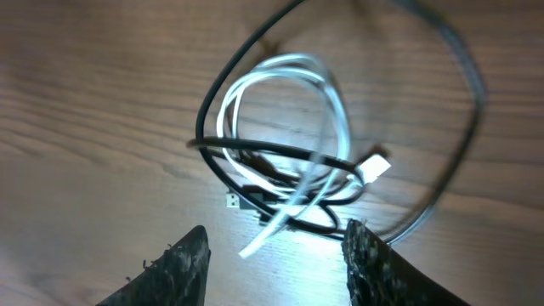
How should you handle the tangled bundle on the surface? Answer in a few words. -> Lift gently, without yanking
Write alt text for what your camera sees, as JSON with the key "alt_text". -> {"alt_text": "A tangle of black and white cables on a brown wood-grain surface, with two dark gripper fingers at the bottom edge"}
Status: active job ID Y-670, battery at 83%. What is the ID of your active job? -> My active job ID is Y-670.
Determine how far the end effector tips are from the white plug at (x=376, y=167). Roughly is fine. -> 12 cm
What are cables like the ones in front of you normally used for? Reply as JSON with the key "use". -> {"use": "carrying electrical power or signals between devices"}
